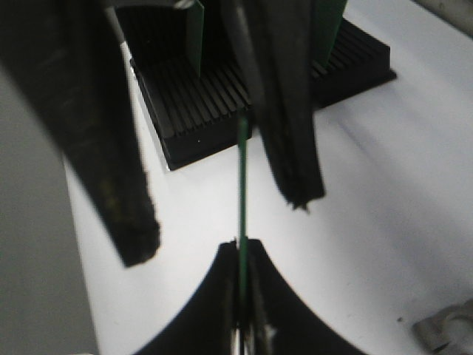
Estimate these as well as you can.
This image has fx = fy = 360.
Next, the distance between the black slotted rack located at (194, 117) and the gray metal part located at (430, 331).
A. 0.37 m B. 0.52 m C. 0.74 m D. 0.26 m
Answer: D. 0.26 m
